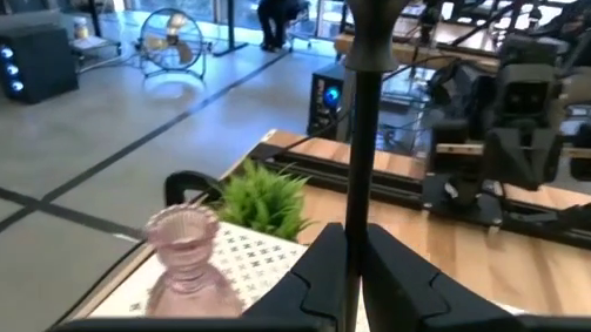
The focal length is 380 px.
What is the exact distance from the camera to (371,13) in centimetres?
7.8

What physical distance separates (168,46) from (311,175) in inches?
148.83

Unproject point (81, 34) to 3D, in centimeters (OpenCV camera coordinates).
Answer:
(-221.2, -136.4, 411.5)

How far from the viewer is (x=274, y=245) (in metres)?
0.342

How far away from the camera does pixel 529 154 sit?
37.7 cm

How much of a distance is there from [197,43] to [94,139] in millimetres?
1860

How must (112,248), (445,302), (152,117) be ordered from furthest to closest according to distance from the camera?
(152,117)
(112,248)
(445,302)

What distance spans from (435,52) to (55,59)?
3.138 m

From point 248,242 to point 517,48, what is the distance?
37.1 cm

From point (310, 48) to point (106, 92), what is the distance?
2.737m

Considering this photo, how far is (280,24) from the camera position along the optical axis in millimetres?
4866

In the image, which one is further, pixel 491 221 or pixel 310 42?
pixel 310 42

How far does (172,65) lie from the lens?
13.329ft

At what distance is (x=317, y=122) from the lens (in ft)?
9.055

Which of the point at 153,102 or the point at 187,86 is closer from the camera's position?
the point at 153,102

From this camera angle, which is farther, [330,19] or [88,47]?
[330,19]

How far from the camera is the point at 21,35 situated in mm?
3085

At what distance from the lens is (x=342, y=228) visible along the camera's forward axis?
0.102m

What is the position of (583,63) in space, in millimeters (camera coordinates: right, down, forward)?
(1915, -682, 2407)

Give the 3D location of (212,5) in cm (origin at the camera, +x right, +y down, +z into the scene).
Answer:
(-105.9, -205.9, 500.0)

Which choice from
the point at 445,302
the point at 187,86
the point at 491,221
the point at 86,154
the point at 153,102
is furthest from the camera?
the point at 187,86

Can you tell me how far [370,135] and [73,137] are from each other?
307.4 centimetres

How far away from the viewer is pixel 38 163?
240.9 centimetres
